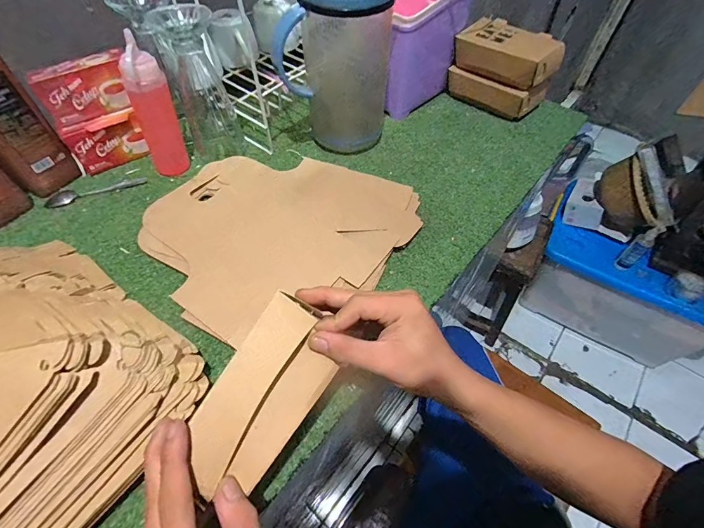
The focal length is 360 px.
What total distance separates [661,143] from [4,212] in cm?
164.6

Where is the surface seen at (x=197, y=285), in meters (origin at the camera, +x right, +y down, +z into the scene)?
(-0.174, 0.025, 0.408)

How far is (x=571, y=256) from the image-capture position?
3.984 ft

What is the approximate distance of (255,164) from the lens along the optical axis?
526 mm

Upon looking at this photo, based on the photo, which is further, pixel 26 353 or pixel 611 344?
pixel 611 344

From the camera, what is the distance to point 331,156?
1.879 ft

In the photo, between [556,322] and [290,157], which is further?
[556,322]

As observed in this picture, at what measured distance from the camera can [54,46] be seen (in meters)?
0.530

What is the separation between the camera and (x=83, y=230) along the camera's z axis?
472 millimetres

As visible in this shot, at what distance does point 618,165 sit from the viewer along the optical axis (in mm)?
1177

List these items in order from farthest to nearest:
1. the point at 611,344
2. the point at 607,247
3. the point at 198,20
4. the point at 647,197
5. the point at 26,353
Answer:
1. the point at 611,344
2. the point at 607,247
3. the point at 647,197
4. the point at 198,20
5. the point at 26,353

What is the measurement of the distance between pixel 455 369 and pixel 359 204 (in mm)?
260

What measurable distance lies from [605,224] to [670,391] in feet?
2.262

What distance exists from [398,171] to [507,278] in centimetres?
77.6

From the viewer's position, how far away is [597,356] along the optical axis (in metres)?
1.434

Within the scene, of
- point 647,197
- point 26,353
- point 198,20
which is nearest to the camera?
point 26,353

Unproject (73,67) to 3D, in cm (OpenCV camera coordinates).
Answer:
(-36.6, -25.8, 47.6)

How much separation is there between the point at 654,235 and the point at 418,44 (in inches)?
39.35

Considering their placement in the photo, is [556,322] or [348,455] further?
[556,322]

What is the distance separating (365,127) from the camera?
1.856ft

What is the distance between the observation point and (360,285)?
40.9 cm

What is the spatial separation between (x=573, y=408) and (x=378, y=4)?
1149mm

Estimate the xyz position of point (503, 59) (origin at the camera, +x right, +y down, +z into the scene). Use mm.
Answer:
(239, -322, 570)
